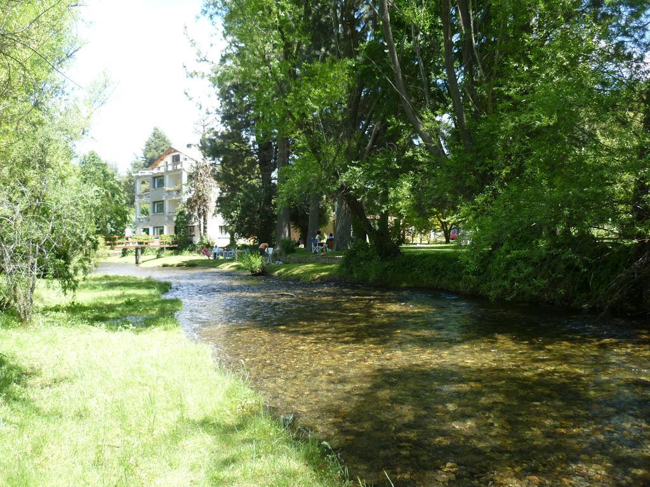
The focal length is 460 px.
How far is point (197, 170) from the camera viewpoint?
146 ft

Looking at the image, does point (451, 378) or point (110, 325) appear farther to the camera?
point (110, 325)

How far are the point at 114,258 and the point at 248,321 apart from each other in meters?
42.4

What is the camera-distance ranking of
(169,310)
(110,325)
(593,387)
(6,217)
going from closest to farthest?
(593,387) < (6,217) < (110,325) < (169,310)

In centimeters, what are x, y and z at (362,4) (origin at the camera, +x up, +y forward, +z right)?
(1097, 2130, 170)

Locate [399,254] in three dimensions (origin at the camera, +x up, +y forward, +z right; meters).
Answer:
(-0.55, 22.94, 3.69)

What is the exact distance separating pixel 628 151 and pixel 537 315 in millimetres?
5251

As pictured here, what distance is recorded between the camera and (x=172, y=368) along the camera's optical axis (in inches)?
275

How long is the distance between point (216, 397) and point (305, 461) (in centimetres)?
187

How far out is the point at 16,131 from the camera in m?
9.91

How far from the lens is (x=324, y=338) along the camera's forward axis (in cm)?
1061

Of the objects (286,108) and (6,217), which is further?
(286,108)

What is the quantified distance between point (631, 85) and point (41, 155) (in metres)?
12.3

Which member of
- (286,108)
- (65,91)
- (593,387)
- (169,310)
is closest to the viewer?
(593,387)

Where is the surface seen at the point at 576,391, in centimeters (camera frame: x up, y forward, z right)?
(-215, 674, 365)

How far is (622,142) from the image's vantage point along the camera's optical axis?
9.42 meters

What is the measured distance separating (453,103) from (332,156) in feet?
20.1

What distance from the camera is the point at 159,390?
19.4 feet

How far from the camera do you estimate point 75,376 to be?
6184 mm

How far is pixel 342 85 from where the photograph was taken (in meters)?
20.5

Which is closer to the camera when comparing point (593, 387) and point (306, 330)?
point (593, 387)

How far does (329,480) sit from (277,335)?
6912 millimetres

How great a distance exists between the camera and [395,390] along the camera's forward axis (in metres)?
6.92
